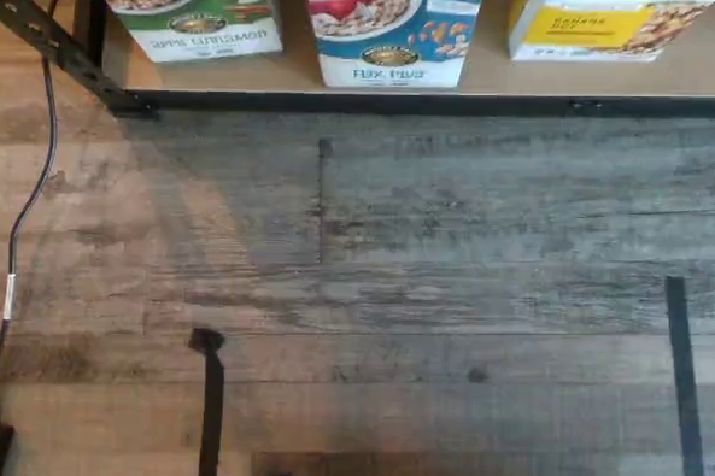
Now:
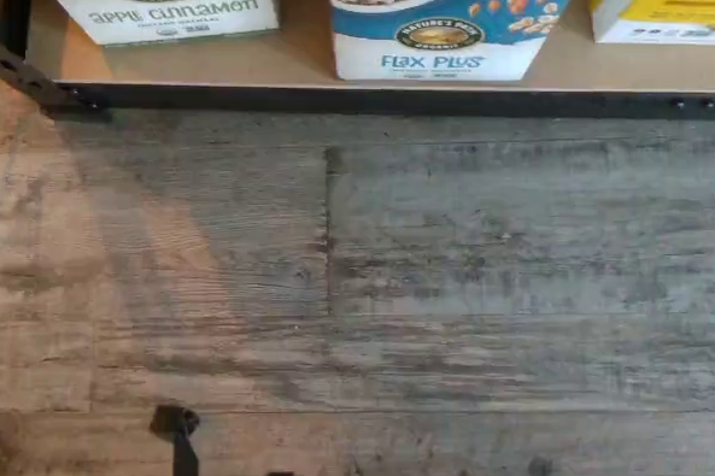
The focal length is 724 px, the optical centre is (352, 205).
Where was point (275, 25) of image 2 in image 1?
[279, 48]
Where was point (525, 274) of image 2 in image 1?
[467, 232]
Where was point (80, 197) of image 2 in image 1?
[136, 175]
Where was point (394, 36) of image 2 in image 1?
[360, 57]
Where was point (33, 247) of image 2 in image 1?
[101, 212]
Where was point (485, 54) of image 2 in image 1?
[425, 69]
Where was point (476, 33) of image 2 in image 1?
[415, 54]
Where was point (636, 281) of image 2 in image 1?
[549, 238]
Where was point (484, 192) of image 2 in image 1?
[437, 171]
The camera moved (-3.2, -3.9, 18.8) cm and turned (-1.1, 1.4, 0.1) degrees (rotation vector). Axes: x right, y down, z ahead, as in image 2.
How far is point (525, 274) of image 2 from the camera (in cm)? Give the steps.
Match in image 1: (467, 232)
Lens distortion: small
Without the rotation = (467, 232) rotated by (1.1, -1.4, -0.1) degrees = (449, 218)
Shift in x = 449 - 525 = -76 px
Pixels from centre = 449 - 352 = 97 px
Depth = (focal length * move right - pixels from centre * move ahead) / shift = (724 * (-3.2) - 97 * 18.8) / (-76) = (-2316.8 - 1823.6) / (-76) = -4140.4 / (-76) = 54.5 cm
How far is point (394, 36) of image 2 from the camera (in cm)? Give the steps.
Match in image 1: (360, 57)
Lens distortion: small
Without the rotation = (360, 57) rotated by (1.1, -1.4, -0.1) degrees = (342, 42)
Shift in x = 342 - 394 = -52 px
Pixels from centre = 342 - 352 = -10 px
Depth = (focal length * move right - pixels from centre * move ahead) / shift = (724 * (-3.2) - (-10) * 18.8) / (-52) = (-2316.8 - (-188)) / (-52) = -2128.8 / (-52) = 40.9 cm
